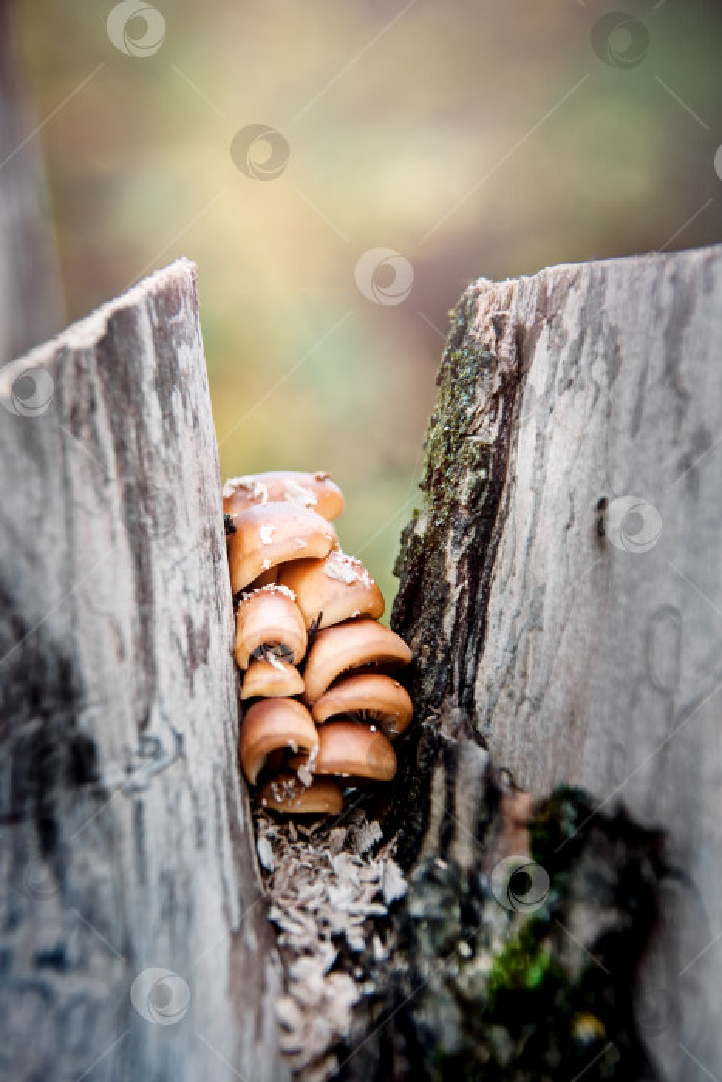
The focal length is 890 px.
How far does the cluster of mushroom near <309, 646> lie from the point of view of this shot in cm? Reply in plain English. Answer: The cluster of mushroom near <309, 646> sits about 23.5 centimetres away.
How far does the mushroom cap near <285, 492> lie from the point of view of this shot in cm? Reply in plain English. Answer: The mushroom cap near <285, 492> sits about 26.0 centimetres away.
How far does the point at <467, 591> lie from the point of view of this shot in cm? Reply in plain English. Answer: The point at <467, 591> sits about 23.5 centimetres away.
